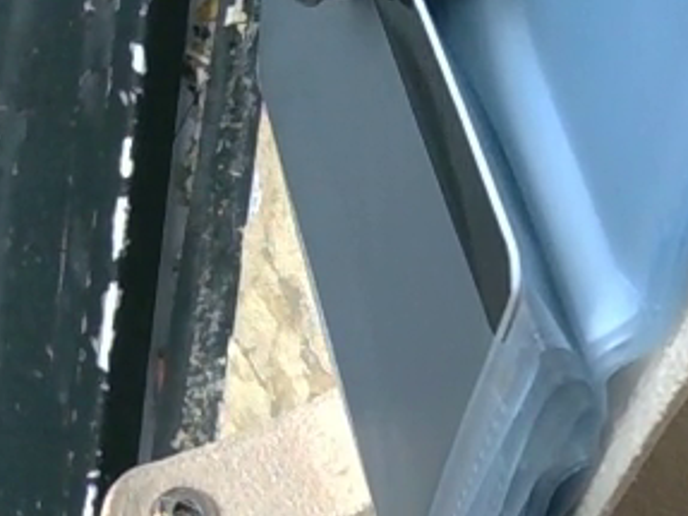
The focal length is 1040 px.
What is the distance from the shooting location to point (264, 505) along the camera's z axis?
0.169m

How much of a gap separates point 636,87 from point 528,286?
1.6 cm

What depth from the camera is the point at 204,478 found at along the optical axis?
168 mm

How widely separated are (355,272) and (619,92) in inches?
1.86

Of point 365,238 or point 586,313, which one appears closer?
point 586,313

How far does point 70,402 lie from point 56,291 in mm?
25

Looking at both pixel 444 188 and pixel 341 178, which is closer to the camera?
pixel 444 188

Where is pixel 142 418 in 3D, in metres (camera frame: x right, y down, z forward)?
(-0.044, 0.036, 0.236)

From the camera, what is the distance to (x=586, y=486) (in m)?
0.083

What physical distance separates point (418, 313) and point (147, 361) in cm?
14.6

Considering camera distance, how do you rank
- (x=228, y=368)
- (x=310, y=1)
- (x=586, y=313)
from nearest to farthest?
1. (x=586, y=313)
2. (x=310, y=1)
3. (x=228, y=368)

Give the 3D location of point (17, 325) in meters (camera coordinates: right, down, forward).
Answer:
(-0.075, 0.016, 0.253)

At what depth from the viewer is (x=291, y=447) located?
172mm

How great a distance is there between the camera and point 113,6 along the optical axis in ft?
0.747

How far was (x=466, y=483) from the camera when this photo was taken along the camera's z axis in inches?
3.43

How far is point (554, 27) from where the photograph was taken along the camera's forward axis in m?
0.082

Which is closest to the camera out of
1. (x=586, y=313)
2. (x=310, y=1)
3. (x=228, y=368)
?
(x=586, y=313)

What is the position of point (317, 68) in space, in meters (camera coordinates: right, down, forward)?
(-0.003, -0.021, 0.121)

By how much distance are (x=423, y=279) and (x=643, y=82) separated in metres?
0.031

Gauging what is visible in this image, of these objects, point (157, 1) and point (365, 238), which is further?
point (157, 1)

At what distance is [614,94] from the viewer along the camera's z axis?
74 mm

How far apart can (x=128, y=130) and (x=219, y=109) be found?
20 millimetres

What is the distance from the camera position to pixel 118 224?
0.747 ft
